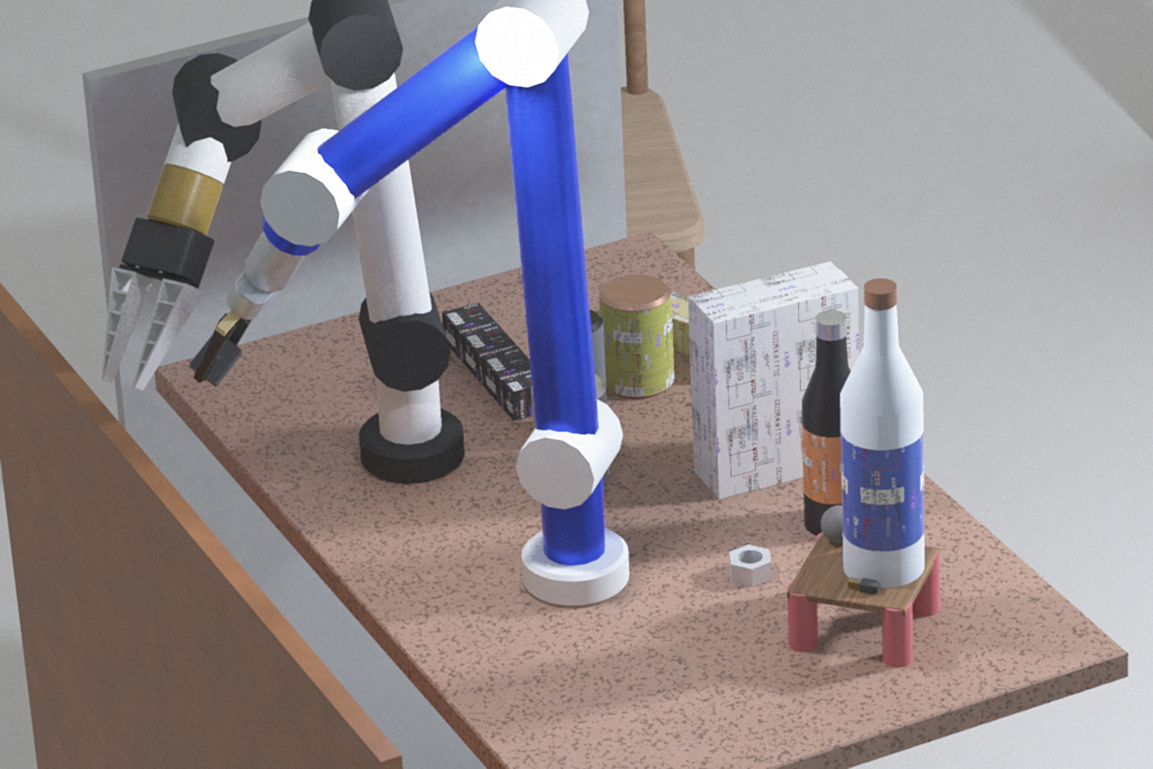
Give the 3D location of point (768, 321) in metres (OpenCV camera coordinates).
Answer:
(0.187, -0.061, 4.632)

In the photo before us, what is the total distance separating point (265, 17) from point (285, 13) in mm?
34

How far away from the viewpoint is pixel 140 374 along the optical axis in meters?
4.68

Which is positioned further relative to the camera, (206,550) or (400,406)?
(400,406)

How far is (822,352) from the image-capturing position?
4.55 meters

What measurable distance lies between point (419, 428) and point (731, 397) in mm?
325

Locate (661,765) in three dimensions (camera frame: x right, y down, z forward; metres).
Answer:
(0.077, 0.346, 4.311)

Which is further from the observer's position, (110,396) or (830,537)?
(110,396)

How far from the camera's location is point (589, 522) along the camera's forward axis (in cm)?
452.9

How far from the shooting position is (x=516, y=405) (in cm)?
484.9

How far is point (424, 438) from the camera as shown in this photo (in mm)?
4759

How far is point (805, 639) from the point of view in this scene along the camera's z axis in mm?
4456

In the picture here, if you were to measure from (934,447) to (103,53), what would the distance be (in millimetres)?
1758

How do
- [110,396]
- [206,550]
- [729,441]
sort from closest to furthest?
[206,550], [729,441], [110,396]

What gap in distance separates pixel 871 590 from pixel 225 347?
67.5cm

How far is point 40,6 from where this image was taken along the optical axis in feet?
24.68

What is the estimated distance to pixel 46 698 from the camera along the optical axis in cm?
504.5
